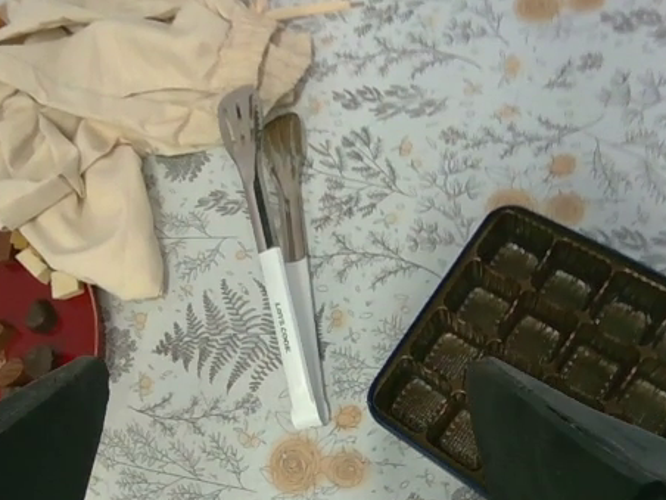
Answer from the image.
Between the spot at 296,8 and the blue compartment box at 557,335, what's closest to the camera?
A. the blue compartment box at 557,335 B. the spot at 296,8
A.
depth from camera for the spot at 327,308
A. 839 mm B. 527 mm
B.
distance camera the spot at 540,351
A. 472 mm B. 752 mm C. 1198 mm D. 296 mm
A.
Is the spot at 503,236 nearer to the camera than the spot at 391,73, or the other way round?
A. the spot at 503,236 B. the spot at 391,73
A.
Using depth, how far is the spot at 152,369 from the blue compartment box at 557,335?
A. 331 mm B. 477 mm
A.
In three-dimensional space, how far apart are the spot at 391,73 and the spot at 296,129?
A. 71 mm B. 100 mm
B.
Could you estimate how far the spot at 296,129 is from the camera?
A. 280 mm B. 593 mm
B.
